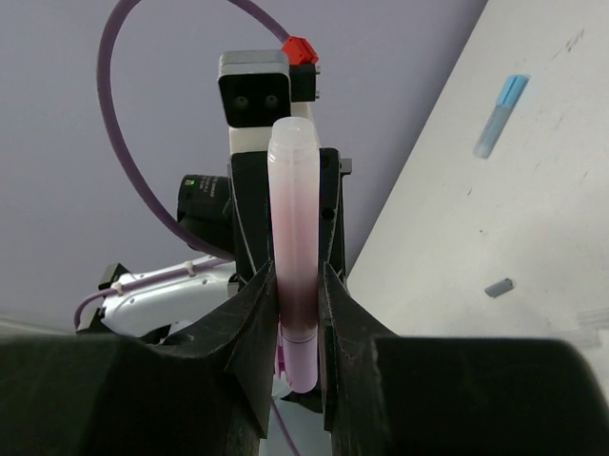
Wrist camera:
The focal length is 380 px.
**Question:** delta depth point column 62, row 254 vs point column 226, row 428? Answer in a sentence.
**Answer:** Seen from the camera, point column 62, row 254 lies further off than point column 226, row 428 by about 27.1 in.

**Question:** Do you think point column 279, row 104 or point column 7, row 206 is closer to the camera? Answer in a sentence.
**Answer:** In the depth comparison of point column 279, row 104 and point column 7, row 206, the closer one is point column 279, row 104.

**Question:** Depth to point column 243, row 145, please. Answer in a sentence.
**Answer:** Point column 243, row 145 is at a depth of 9.5 in.

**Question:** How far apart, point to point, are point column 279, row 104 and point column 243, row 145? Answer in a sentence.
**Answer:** Between point column 279, row 104 and point column 243, row 145, the distance is 1.4 in.

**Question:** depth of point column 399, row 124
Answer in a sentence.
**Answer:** Judging by eye, point column 399, row 124 is 29.8 in from the camera.

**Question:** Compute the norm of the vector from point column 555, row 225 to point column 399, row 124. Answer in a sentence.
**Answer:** Taking depth into account, point column 555, row 225 and point column 399, row 124 are 16.7 in apart.

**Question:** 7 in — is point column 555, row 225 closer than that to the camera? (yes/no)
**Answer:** no

